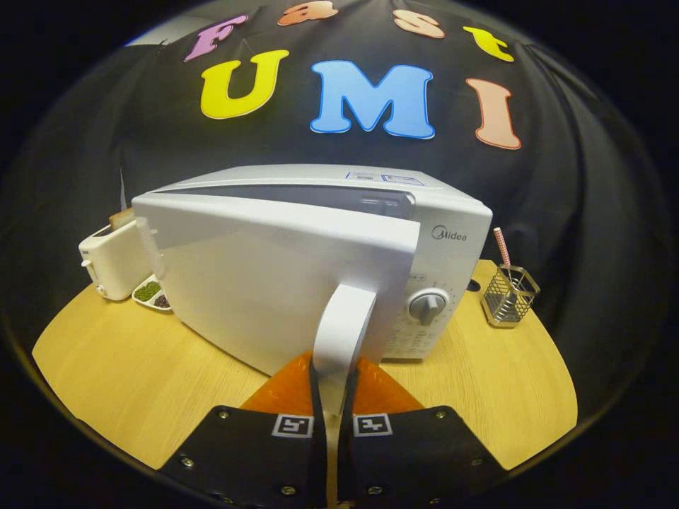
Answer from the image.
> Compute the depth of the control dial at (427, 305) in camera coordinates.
~0.207 m.
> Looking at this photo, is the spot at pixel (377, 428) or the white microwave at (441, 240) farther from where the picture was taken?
The white microwave at (441, 240).
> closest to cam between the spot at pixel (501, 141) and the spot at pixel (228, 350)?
The spot at pixel (228, 350).
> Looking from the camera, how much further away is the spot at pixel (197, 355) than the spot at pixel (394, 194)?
~0.082 m.
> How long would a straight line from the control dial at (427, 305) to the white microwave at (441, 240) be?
~0.075 m.
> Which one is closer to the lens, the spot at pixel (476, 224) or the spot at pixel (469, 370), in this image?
The spot at pixel (476, 224).
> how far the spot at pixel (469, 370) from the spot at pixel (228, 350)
~0.329 m.
